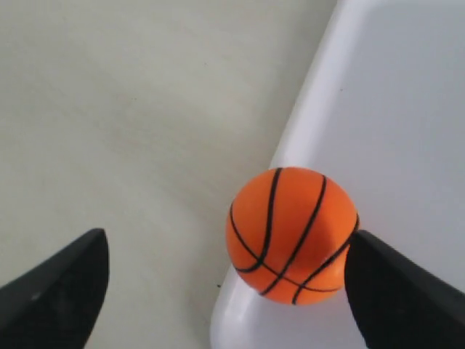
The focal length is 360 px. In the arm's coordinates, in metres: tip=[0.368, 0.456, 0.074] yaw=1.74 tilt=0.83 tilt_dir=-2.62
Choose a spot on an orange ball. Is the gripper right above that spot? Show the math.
Orange ball: at (290, 233)
Going straight down, the gripper lands at: (247, 262)
Offset right in the picture ≈ 0.019 m
Offset up in the picture ≈ 0.010 m
Picture right, in the arm's axes = (cos(yaw), sin(yaw)) = (cos(1.74), sin(1.74)) = (-0.168, 0.986)
Picture up, in the arm's axes = (-sin(yaw), cos(yaw)) = (-0.986, -0.168)
Move = offset right * picture right + offset up * picture up = 0.019 * (-0.168, 0.986) + 0.010 * (-0.986, -0.168) = (-0.013, 0.017) m
New position = tip + move = (0.368, 0.456) + (-0.013, 0.017) = (0.355, 0.473) m
Length of the move = sqrt((-0.013)^2 + 0.017^2) = 0.021 m
Lined up (within 0.02 m)? 0.021 >= 0.02, so no
